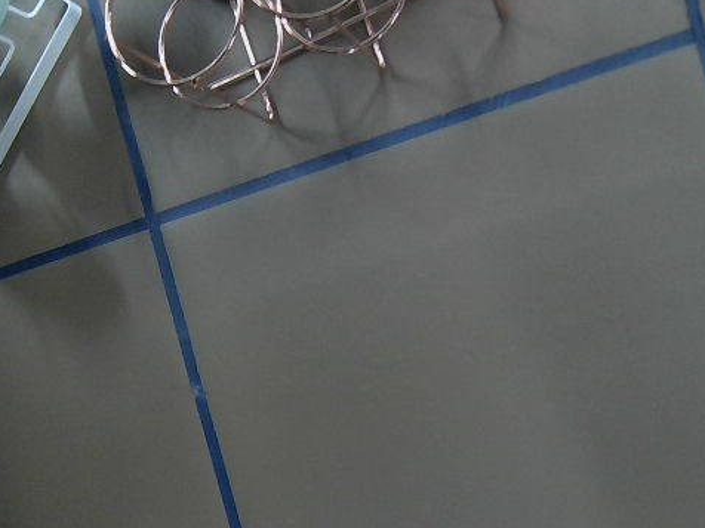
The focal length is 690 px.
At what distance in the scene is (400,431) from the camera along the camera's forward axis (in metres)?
0.476

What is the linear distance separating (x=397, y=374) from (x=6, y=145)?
365 millimetres

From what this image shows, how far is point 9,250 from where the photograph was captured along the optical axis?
0.571m

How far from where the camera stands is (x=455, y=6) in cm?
47.1

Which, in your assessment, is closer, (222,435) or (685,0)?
(685,0)

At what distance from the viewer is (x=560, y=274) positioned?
44.8 cm

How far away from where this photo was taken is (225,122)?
51.8cm

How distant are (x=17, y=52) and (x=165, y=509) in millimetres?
378

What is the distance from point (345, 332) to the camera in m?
0.489

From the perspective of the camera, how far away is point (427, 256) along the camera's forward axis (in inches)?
18.63

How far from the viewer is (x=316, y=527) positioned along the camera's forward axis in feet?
1.618

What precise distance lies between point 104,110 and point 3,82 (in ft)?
0.302

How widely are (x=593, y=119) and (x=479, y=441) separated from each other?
0.226 m

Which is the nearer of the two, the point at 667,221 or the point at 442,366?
the point at 667,221

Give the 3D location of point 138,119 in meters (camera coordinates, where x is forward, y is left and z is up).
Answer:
(0.539, 0.163, 0.110)

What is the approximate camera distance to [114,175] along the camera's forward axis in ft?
1.785

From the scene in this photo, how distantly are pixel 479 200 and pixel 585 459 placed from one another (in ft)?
0.608

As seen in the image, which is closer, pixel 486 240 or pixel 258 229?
pixel 486 240

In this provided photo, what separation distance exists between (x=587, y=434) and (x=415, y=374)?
12.0 centimetres

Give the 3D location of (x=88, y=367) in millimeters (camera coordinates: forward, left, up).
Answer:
(549, 208, -82)

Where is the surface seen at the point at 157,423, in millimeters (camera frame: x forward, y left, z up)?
(531, 150, -123)
